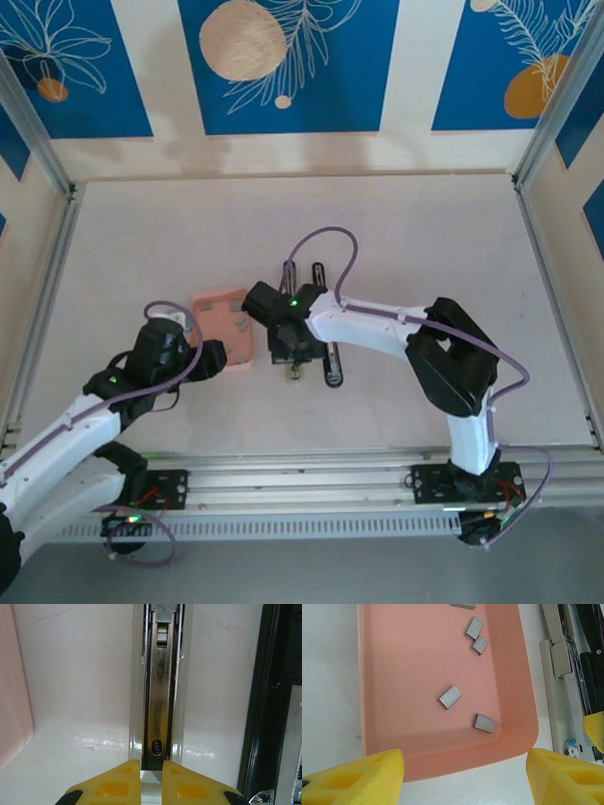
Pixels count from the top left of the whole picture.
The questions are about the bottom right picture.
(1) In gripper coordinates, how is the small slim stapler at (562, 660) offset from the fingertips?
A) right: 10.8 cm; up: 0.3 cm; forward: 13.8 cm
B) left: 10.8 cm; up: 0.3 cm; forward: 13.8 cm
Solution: A) right: 10.8 cm; up: 0.3 cm; forward: 13.8 cm
